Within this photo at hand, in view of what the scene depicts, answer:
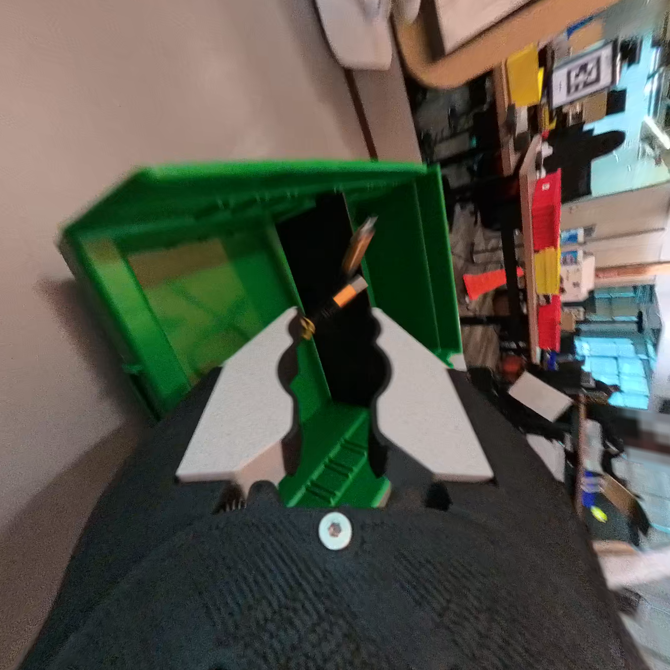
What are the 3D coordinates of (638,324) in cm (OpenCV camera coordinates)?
(528.0, -18.5, 488.6)

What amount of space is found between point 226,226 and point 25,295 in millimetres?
107

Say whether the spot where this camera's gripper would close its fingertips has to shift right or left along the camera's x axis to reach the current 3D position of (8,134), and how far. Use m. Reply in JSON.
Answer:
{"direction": "left", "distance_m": 0.152}

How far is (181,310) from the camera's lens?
189 mm

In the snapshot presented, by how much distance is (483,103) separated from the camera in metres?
1.23

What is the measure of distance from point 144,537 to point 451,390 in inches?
3.14

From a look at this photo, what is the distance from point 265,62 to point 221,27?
0.04 m

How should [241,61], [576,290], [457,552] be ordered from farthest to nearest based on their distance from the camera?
[576,290] > [241,61] > [457,552]

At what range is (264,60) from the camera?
240 mm

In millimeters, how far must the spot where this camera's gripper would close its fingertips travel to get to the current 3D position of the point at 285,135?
205

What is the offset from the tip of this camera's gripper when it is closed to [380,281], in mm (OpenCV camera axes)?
(58, -55, 208)

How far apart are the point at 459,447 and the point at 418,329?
30.4 cm

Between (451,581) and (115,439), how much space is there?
0.623ft

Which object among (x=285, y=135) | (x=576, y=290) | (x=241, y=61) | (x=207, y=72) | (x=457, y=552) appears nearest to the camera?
(x=457, y=552)

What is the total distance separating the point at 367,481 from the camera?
207mm

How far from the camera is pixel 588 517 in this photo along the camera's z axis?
4.10 metres

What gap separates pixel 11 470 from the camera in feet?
0.44

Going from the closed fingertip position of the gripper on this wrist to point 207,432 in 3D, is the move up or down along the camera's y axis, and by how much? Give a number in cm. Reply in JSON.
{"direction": "down", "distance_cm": 3.9}

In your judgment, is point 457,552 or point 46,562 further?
point 46,562

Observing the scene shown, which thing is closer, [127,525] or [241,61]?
[127,525]

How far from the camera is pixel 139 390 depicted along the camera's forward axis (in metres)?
0.15

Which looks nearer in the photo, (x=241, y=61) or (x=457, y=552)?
(x=457, y=552)

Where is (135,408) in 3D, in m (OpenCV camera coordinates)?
(-0.121, 0.044, 0.171)

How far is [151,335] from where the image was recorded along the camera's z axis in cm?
13.2

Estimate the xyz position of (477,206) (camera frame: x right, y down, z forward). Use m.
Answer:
(0.959, -0.865, 1.891)

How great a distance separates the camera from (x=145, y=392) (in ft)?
0.48

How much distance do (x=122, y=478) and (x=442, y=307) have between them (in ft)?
1.08
